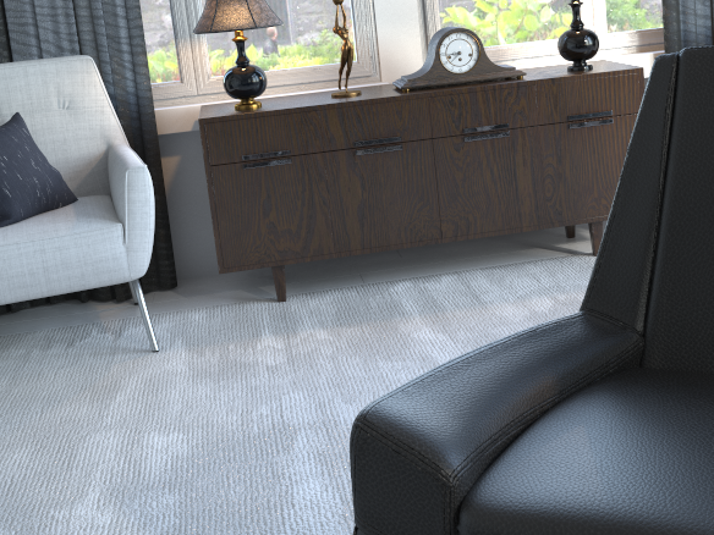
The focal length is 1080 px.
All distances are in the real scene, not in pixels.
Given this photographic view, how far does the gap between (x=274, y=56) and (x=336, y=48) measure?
218mm

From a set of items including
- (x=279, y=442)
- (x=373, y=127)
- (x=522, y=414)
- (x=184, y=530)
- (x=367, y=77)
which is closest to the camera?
(x=522, y=414)

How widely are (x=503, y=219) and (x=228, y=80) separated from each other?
96 cm

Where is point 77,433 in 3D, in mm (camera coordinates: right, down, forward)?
(-647, 381, 2609)

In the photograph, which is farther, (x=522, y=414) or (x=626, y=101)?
(x=626, y=101)

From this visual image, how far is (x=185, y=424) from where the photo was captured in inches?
101

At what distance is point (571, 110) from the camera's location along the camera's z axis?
3.36 m

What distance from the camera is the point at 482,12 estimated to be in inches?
148

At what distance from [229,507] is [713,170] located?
1.12 m

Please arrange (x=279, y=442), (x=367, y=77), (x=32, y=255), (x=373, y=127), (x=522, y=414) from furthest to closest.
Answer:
1. (x=367, y=77)
2. (x=373, y=127)
3. (x=32, y=255)
4. (x=279, y=442)
5. (x=522, y=414)

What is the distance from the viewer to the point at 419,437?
1351 millimetres

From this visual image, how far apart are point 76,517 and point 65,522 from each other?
23 mm

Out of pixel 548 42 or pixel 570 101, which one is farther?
pixel 548 42

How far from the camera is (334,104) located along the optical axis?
327 cm

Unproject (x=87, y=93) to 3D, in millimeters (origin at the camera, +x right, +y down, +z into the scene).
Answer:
(-838, -544, 3395)

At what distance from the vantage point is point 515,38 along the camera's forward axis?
12.4 ft

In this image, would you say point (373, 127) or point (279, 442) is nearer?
point (279, 442)

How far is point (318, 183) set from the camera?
3322 millimetres

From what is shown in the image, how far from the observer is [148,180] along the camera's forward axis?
3.01 m

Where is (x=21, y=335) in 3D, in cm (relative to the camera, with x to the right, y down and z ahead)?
(-102, 20, 341)

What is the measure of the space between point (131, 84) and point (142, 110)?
9 cm

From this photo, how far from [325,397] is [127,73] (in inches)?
58.5

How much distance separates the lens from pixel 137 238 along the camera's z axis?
3032mm
